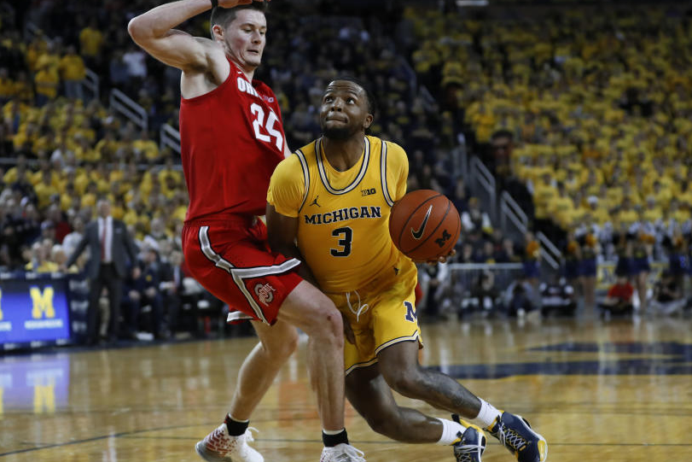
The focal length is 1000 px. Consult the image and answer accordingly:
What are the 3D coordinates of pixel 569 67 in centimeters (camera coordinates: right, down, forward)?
(542, -397, 2432)

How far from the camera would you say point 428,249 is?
428 cm

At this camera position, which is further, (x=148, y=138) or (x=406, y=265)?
(x=148, y=138)

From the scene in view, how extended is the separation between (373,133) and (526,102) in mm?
5854

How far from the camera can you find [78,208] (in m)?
14.4

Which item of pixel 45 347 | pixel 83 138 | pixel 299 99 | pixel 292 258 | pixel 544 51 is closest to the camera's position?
pixel 292 258

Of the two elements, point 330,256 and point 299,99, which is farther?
point 299,99

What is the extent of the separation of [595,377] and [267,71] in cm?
1406

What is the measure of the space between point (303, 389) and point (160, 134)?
1103cm

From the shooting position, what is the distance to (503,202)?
20088 mm

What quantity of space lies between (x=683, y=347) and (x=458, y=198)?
8785mm

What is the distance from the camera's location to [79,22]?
20.0m

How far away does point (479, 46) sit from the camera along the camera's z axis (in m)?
24.9

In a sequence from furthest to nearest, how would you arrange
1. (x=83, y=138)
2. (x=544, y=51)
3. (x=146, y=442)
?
(x=544, y=51) > (x=83, y=138) > (x=146, y=442)

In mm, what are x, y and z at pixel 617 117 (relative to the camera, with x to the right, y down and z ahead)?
(6214, -2599, 22968)

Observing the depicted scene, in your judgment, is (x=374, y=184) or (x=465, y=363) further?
(x=465, y=363)

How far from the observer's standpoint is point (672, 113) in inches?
937

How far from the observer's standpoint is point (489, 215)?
800 inches

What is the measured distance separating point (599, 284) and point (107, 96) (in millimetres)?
10116

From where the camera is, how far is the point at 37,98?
1761cm

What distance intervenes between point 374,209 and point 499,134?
55.7 feet

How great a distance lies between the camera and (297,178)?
4.34 metres

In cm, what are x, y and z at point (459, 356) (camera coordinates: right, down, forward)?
(117, 129, 1033)
